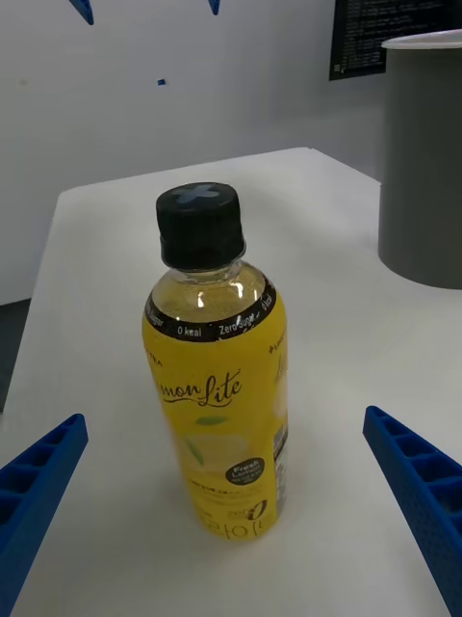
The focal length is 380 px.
Distance from the surface at <355, 408> to the bottle at <216, 386>, in centimetres? Answer in JSON.
=> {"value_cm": 19.6}
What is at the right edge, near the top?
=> a grey cylindrical container
Measure the straight-line distance from the surface at <148, 205> to the surface at <38, 56>. Measure in centimetres. Answer in JSON.
=> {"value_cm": 108.0}
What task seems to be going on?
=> grasping a drink bottle
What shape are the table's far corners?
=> They are rounded.
Give me the range from the camera to the bottle at <216, 386>. Measure in centimetres. Answer in JSON.
=> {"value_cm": 14.5}
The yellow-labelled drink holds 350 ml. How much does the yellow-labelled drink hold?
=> 350 ml
